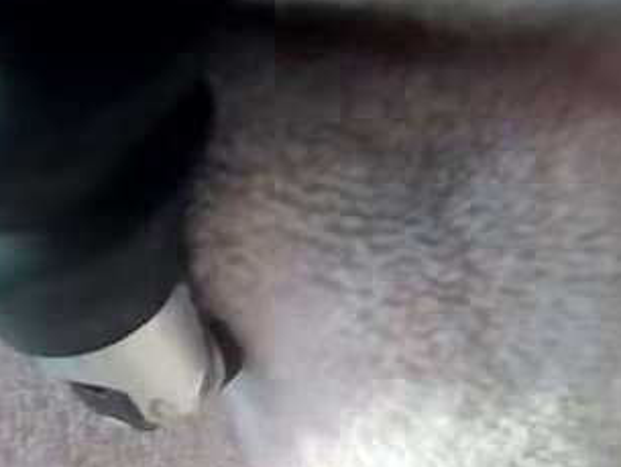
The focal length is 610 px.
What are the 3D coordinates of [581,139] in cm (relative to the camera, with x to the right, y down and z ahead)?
(4.3, -1.5, 10.6)

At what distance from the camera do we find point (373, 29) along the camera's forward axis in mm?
97

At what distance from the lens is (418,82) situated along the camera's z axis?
0.325 ft

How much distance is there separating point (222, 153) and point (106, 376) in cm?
3.5

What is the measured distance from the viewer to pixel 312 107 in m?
0.094

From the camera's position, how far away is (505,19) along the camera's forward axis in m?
0.102

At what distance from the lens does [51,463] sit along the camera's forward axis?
0.105 meters

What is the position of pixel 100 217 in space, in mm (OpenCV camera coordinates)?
(-24, -2, 69)

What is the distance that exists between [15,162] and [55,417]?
0.227 ft

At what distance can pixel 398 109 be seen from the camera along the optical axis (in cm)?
9.7

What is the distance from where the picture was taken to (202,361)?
0.285 feet

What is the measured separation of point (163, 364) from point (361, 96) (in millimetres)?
49

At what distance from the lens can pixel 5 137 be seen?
0.050m

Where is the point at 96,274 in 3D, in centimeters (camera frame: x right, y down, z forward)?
(-2.7, 0.5, 7.4)

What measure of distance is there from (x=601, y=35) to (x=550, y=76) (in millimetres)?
11

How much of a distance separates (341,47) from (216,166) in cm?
2.6

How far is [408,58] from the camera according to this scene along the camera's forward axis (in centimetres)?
9.9
